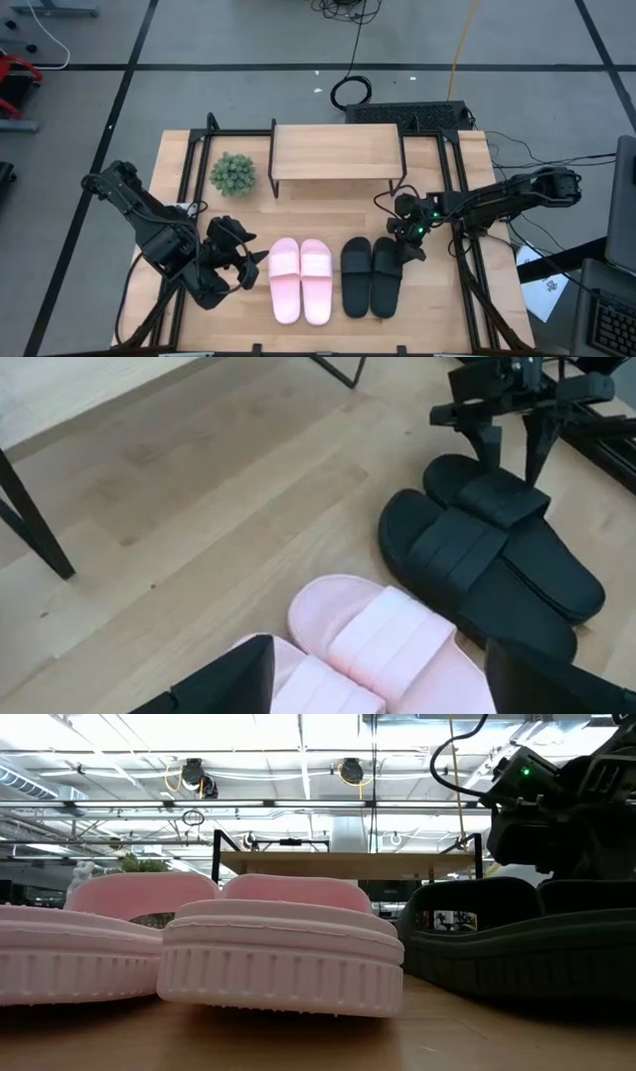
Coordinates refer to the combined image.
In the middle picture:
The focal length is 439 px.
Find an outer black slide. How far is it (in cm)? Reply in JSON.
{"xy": [525, 557], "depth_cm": 46.4}
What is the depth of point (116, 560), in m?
0.39
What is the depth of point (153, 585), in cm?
38.7
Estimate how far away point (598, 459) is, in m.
0.62
